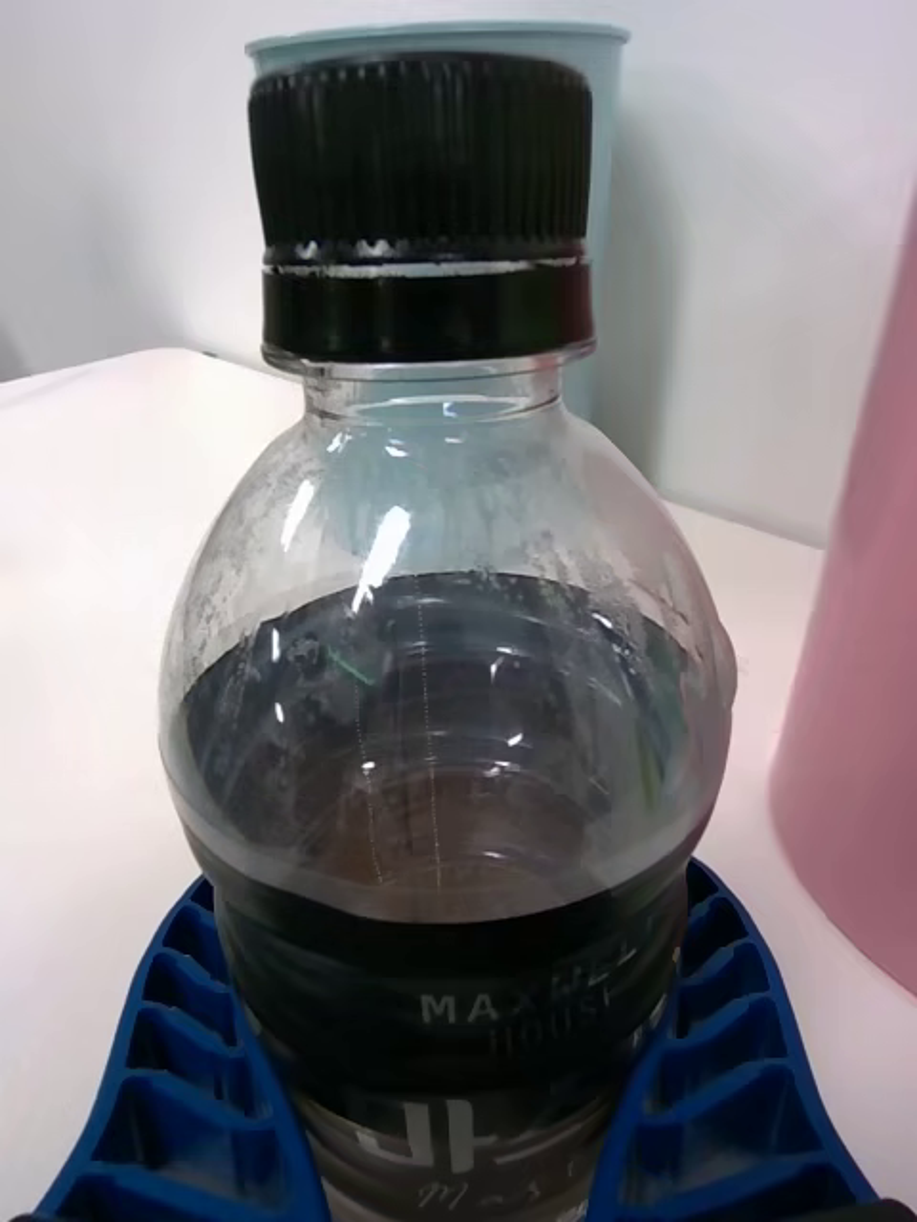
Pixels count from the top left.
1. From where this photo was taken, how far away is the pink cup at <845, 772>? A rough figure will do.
19 cm from the camera.
